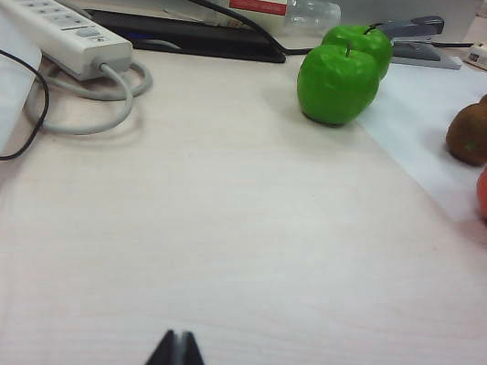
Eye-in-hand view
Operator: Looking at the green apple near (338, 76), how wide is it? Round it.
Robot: 8 centimetres
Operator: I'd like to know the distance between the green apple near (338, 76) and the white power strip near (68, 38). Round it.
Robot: 25 centimetres
